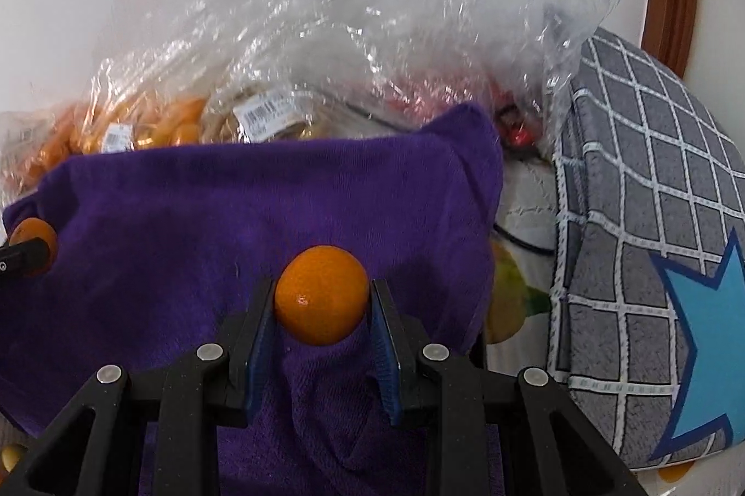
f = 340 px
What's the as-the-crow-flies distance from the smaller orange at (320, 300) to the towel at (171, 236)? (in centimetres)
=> around 14.7 cm
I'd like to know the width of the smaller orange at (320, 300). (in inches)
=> around 1.3 in
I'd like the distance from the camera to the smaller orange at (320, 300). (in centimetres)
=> around 10.3 cm
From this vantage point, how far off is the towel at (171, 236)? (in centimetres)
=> around 21.0 cm
